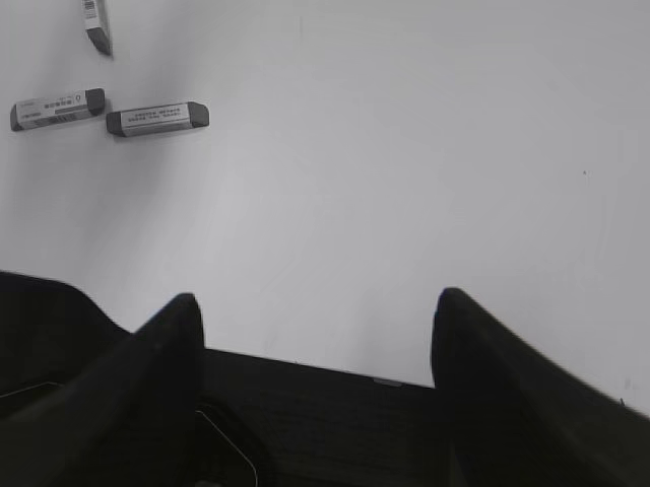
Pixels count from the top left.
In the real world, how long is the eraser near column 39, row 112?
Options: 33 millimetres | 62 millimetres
62 millimetres
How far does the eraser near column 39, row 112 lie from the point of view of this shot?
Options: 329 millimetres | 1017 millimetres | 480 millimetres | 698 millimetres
329 millimetres
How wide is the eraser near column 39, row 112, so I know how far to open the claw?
17 millimetres.
